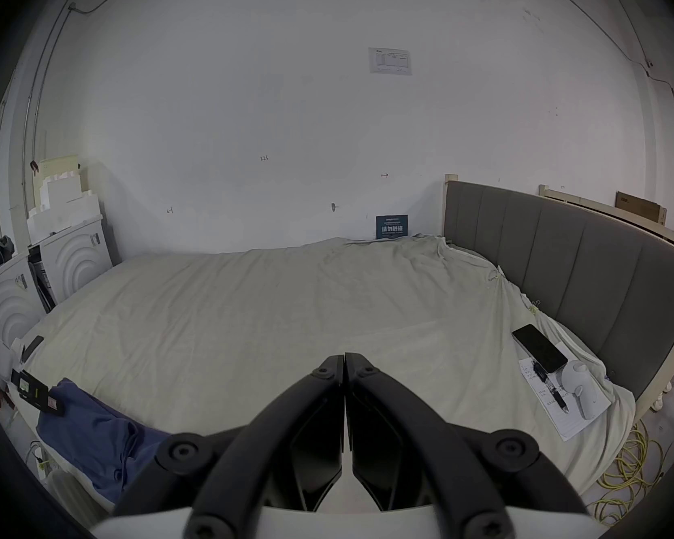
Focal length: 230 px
In camera coordinates, the spot at pixel x=393, y=215 has a depth of 1.199 metres.
The range from the camera to the spot at pixel x=371, y=161 is 1.082 metres.
By my estimate, the spot at pixel x=485, y=131 is 0.993 metres from the camera.
The distance from the camera to the spot at pixel x=518, y=248 is 0.561 metres.
The spot at pixel x=433, y=248 sits 0.964 metres from the camera.
The 3D distance between the spot at pixel x=371, y=161 and the spot at pixel x=433, y=248 comes to 0.535 metres.
The picture puts the spot at pixel x=333, y=78 at a depth of 0.894 metres.
From the lens, the spot at pixel x=353, y=252 is about 1.012 metres away.
